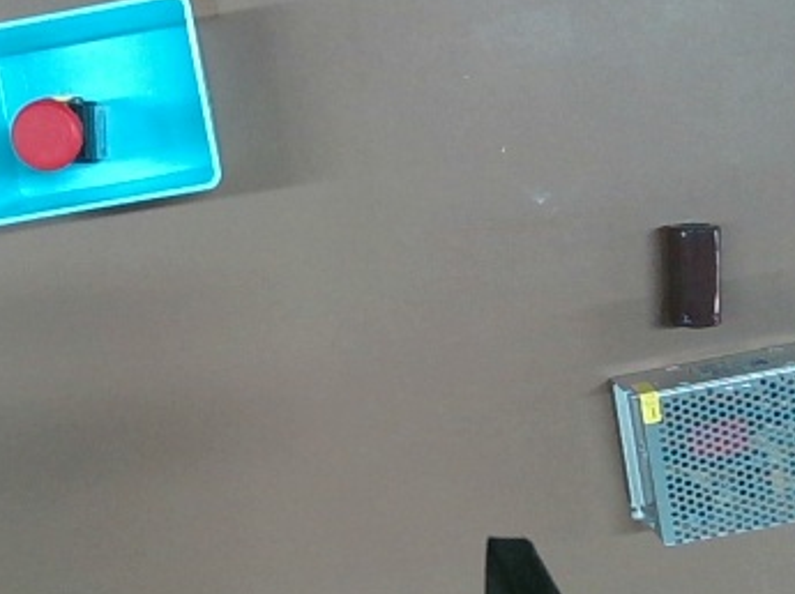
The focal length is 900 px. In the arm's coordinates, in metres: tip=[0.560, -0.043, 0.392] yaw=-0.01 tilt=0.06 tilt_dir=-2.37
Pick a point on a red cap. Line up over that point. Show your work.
Red cap: pixel (49, 125)
Spot straight below the gripper: (296, 239)
Gap right in the picture ≈ -0.130 m
Gap up in the picture ≈ 0.077 m
Picture right, in the arm's axes = (cos(yaw), sin(yaw)) = (cos(-0.01), sin(-0.01)) = (1.000, -0.010)
Picture up, in the arm's axes = (-sin(yaw), cos(yaw)) = (0.010, 1.000)
Move = gap right × picture right + gap up × picture up = -0.130 × (1.000, -0.010) + 0.077 × (0.010, 1.000) = (-0.129, 0.078) m
Goal = tip + move = (0.560, -0.043) + (-0.129, 0.078) = (0.431, 0.035) m
Distance to move = √((-0.129)² + 0.078²) = 0.151 m
Lined up to begin with (within 0.02 m)? 0.151 ≥ 0.02, so no
